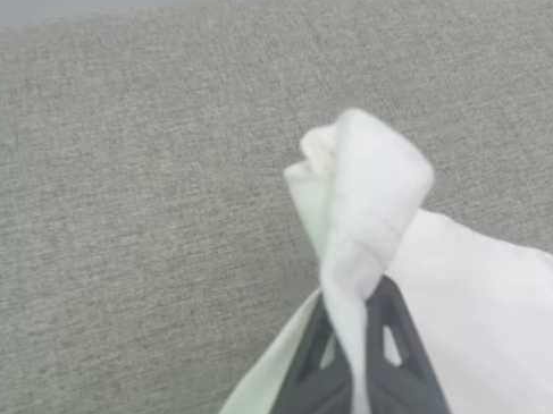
- point [271, 90] observed depth (mm): 216
- point [134, 23] / point [338, 87] distance (mm): 83
- closer: point [176, 282] or point [428, 108]: point [176, 282]
- distance between point [271, 90] and point [48, 200] (mm): 84
- measured depth of point [48, 200] (mm): 195
- est. distance point [176, 282] to point [218, 90] (mm): 76
- point [338, 87] depth (from camera) (mm): 216
- point [134, 23] range from camera (mm): 235
